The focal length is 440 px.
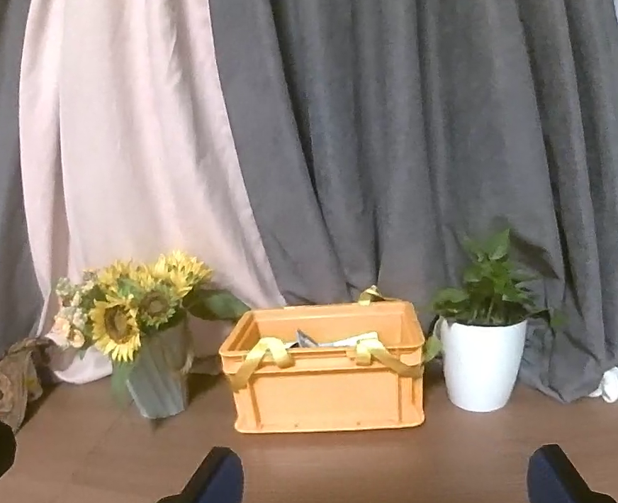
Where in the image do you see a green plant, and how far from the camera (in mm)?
(485,333), 571 mm

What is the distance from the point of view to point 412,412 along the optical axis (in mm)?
596

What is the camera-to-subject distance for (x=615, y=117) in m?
0.505

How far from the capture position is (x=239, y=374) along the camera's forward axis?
1.947 ft

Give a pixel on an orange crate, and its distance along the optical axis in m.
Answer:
[327,369], 0.588 m

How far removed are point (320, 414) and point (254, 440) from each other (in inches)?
4.32

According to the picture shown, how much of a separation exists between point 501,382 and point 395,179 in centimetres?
35.6

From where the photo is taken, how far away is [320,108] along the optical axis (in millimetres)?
692

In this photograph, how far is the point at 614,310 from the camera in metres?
0.545

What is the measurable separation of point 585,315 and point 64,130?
38.71 inches

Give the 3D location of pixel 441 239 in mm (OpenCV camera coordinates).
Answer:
(225, -24, 731)

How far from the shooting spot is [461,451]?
52.8 centimetres

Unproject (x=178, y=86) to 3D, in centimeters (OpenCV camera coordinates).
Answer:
(-23.4, -29.4, 71.2)

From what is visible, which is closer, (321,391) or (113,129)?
(321,391)

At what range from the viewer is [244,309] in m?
0.791

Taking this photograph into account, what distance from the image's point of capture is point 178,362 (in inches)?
27.45

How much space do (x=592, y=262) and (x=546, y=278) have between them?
0.370 feet

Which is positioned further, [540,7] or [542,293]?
[542,293]
